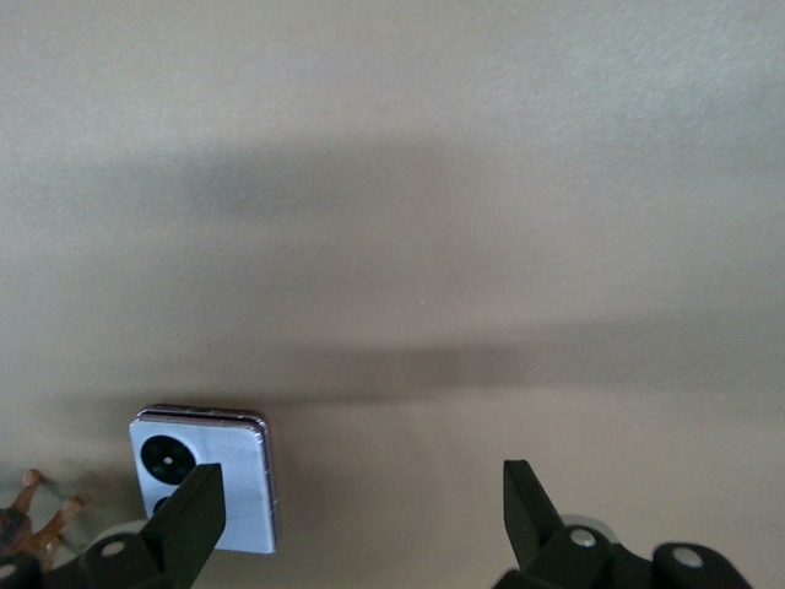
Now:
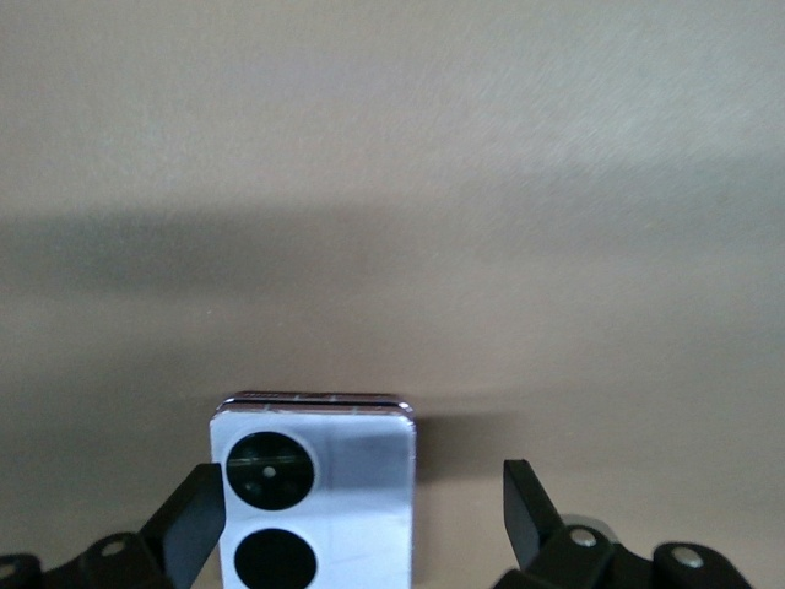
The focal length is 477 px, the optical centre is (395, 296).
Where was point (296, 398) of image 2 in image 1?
[187, 411]
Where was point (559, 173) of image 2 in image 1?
[351, 265]
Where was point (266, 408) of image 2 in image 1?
[165, 418]
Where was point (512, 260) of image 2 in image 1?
[324, 324]
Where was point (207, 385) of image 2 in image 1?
[133, 399]
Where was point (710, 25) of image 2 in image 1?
[449, 161]
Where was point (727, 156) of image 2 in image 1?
[474, 254]
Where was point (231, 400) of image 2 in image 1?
[144, 411]
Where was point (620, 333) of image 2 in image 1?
[408, 376]
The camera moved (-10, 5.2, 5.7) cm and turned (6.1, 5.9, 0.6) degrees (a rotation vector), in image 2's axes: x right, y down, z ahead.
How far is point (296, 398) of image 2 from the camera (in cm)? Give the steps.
Same point in image 1: (187, 411)
Lens distortion: small
Without the rotation = (187, 411) rotated by (-6.1, -5.9, -0.6) degrees = (119, 477)
Parallax in x = 119 - 296 = -177 px
Pixels from centre = 119 - 395 = -276 px
Depth = (focal length * move right - pixels from centre * move ahead) / parallax = (477 * (-10) - (-276) * 5.7) / (-177) = (-4770 - (-1573.2)) / (-177) = -3196.8 / (-177) = 18.1 cm
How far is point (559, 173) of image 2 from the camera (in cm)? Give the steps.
Same point in image 1: (351, 265)
Lens distortion: small
Without the rotation = (351, 265) rotated by (-6.1, -5.9, -0.6) degrees = (301, 317)
Parallax in x = 301 - 559 = -258 px
Pixels from centre = 301 - 395 = -94 px
Depth = (focal length * move right - pixels from centre * move ahead) / parallax = (477 * (-10) - (-94) * 5.7) / (-258) = (-4770 - (-535.8)) / (-258) = -4234.2 / (-258) = 16.4 cm
